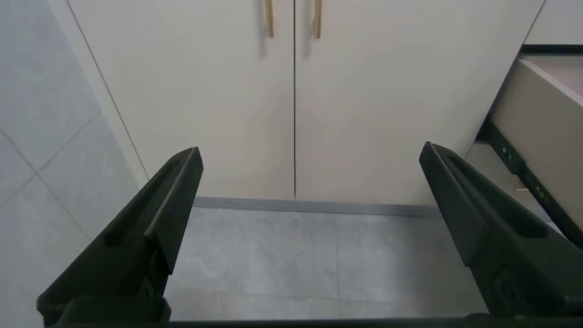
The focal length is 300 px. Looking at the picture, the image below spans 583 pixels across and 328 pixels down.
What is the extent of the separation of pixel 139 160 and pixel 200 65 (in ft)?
1.09

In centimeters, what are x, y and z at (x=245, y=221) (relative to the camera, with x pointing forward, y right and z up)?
(90.9, -14.0, -15.5)

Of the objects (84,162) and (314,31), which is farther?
(84,162)

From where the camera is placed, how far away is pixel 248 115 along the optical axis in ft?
2.12

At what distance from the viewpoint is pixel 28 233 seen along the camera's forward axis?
0.50 m

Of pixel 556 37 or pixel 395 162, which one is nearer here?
pixel 556 37

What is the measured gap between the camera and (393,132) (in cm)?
65.2

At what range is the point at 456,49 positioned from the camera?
1.708ft

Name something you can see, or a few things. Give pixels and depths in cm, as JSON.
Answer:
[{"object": "grey tiled floor", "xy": [301, 260], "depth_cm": 81.6}, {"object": "pulled-out drawer", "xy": [547, 100], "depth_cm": 47.0}]

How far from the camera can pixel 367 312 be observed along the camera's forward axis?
2.323 feet

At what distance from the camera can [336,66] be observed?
0.56 meters

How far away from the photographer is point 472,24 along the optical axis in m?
0.49

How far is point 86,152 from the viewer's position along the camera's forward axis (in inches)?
24.35

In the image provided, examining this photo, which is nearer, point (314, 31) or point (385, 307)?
point (314, 31)

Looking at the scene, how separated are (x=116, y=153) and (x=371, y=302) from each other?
2.373ft

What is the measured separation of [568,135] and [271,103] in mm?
503

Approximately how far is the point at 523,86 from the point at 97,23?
78.2cm

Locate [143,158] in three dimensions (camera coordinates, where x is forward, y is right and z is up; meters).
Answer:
(0.751, -0.378, 0.034)
